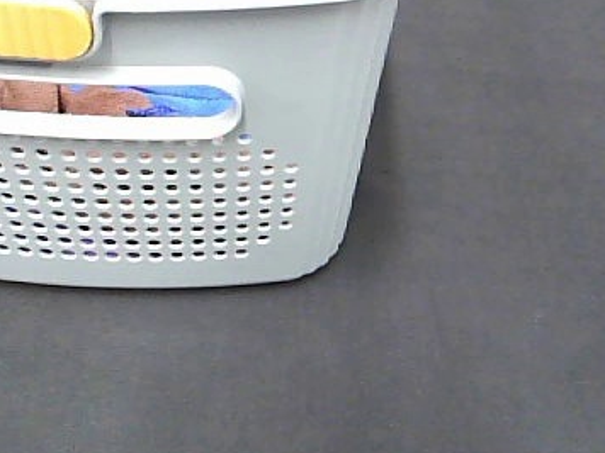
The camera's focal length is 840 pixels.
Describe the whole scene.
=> A light grey plastic basket with rows of small holes sits at the upper left on a plain dark grey surface. Brown and blue fabric-like material shows through a white-rimmed slot in its side, and a yellow piece is visible at the top left corner. The rest of the surface is empty.
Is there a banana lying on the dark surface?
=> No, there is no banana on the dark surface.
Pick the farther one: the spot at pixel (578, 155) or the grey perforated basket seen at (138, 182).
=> spot at pixel (578, 155)
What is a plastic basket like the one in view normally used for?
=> Holding or carrying laundry and household items.
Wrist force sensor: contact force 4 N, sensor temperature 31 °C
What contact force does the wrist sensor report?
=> The wrist sensor reports a contact force of 4 N.
